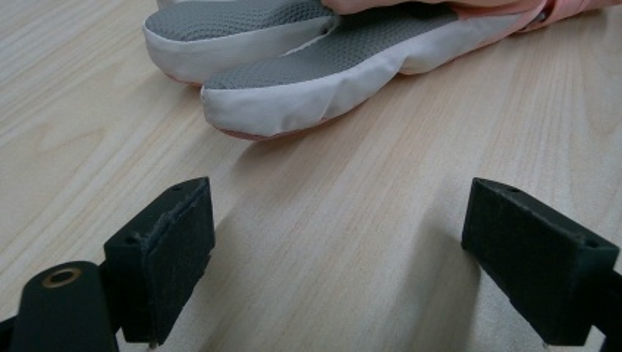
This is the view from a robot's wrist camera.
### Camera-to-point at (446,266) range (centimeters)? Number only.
10.0

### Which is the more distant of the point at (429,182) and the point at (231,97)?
point at (429,182)

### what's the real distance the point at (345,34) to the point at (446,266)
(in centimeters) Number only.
8.5

